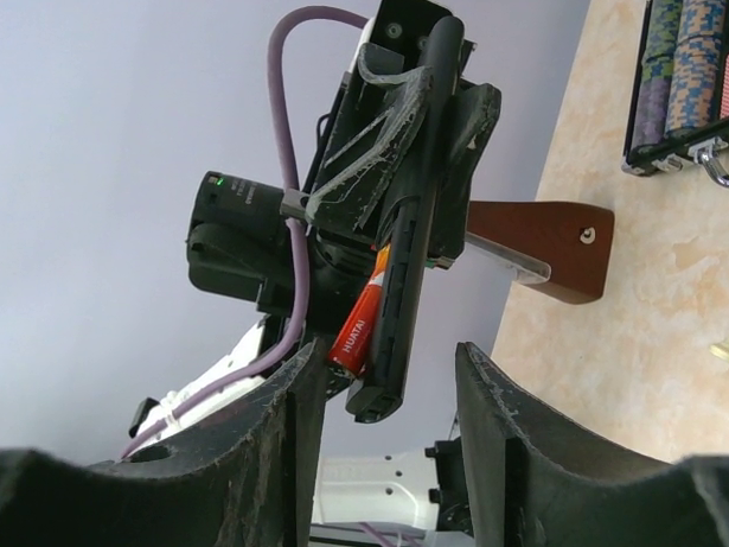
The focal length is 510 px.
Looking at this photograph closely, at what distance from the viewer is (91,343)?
0.740 metres

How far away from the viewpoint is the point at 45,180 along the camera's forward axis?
70.5 cm

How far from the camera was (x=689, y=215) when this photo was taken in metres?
0.450

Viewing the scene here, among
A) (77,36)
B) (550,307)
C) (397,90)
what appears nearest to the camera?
(397,90)

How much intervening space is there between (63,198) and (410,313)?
2.333 ft

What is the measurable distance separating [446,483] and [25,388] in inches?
23.72

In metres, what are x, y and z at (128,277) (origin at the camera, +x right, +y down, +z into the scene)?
(-0.325, 0.005, 0.735)

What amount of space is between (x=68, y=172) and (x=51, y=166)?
21mm

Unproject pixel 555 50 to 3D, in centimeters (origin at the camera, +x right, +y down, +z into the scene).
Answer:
(30.0, -35.0, 78.4)

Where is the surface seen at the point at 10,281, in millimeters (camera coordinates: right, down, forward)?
(-470, 11, 715)

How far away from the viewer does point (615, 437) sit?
18.73 inches

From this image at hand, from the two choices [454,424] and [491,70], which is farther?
[454,424]

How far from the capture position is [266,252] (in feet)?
1.001

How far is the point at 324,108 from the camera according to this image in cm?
74.4

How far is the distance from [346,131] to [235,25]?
0.581 meters

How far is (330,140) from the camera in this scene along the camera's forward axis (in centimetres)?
22.7

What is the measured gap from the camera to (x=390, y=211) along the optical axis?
167 millimetres

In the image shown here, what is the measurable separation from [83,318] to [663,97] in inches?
29.82

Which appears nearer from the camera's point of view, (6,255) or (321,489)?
(321,489)

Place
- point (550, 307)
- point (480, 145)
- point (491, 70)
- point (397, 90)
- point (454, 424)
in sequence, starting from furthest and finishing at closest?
point (454, 424) > point (491, 70) > point (550, 307) > point (397, 90) > point (480, 145)

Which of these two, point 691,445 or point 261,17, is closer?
point 691,445

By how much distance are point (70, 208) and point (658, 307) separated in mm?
724

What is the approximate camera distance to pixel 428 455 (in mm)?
496
